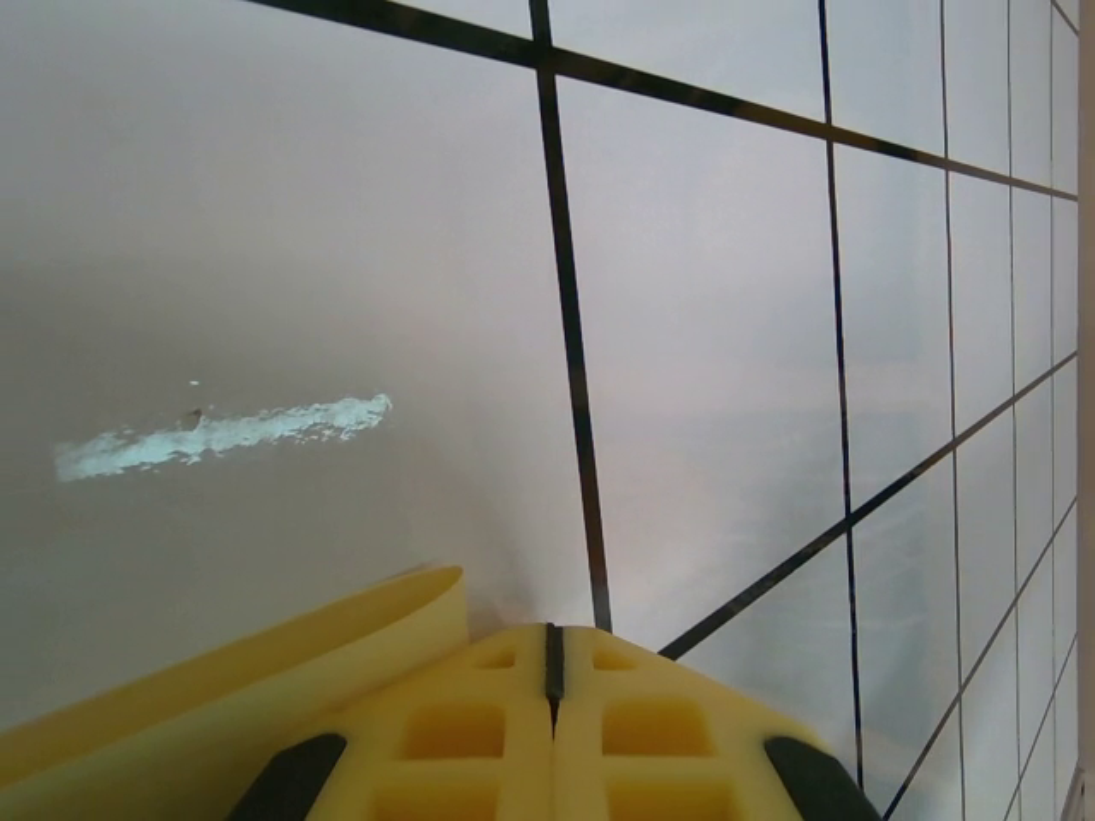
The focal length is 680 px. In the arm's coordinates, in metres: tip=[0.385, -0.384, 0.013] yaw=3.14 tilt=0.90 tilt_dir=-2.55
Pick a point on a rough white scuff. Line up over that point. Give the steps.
Rough white scuff: at (115, 452)
Where the gripper would land: (525, 650)
Error right in the image ~ -0.051 m
Error up in the image ~ 0.031 m
Image right, in the arm's axes = (cos(yaw), sin(yaw)) = (cos(3.14), sin(3.14)) = (-1.000, 0.002)
Image up, in the arm's axes = (-sin(yaw), cos(yaw)) = (-0.002, -1.000)
Move = error right * image right + error up * image up = -0.051 * (-1.000, 0.002) + 0.031 * (-0.002, -1.000) = (0.051, -0.031) m
Goal = tip + move = (0.385, -0.384) + (0.051, -0.031) = (0.436, -0.415) m
Distance to move = sqrt(0.051**2 + (-0.031)**2) = 0.060 m
Lined up before the move (within 0.02 m)? 0.060 >= 0.02, so no
